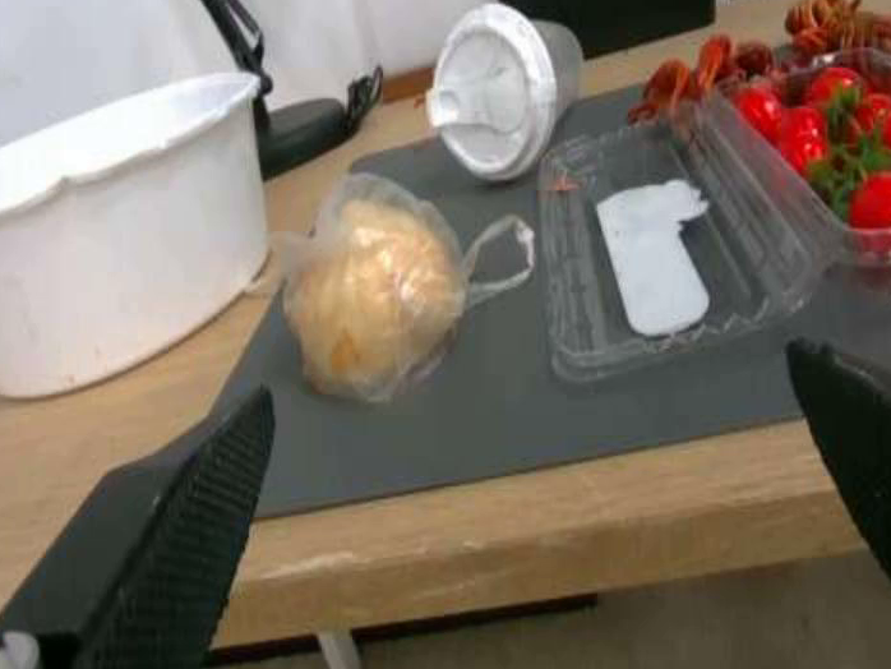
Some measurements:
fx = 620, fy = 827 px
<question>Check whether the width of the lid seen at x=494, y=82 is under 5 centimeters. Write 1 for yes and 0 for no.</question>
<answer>0</answer>
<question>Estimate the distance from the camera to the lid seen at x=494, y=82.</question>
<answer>41.6 centimeters</answer>
